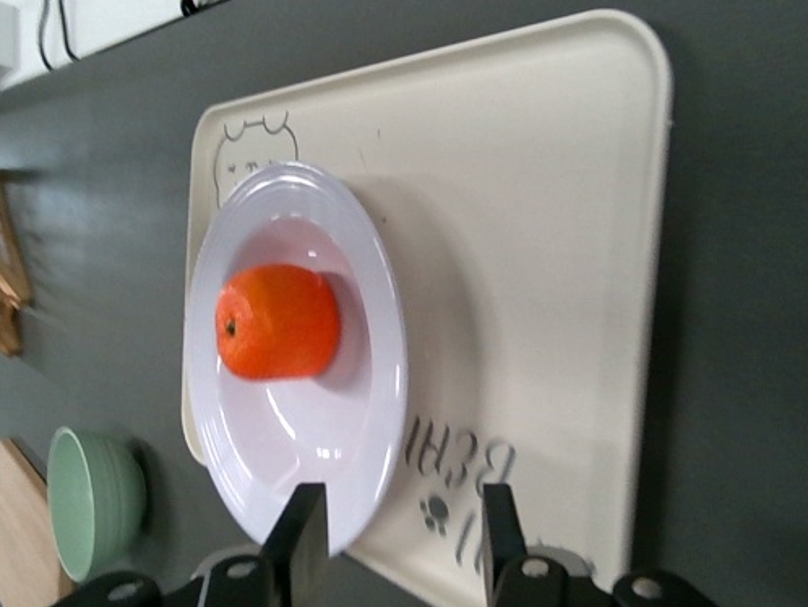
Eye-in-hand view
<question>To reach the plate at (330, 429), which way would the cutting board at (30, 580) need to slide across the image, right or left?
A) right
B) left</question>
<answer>A</answer>
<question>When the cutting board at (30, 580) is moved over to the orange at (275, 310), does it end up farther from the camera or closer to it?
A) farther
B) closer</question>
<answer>B</answer>
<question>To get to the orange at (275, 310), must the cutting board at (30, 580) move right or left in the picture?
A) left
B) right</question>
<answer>B</answer>
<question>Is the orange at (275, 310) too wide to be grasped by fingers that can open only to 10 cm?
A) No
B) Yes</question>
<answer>A</answer>
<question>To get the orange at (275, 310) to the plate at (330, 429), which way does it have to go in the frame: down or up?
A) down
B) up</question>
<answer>A</answer>
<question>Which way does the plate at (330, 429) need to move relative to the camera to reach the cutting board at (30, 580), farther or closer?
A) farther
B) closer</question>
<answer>A</answer>
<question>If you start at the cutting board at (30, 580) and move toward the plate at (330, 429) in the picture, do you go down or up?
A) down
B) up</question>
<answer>B</answer>
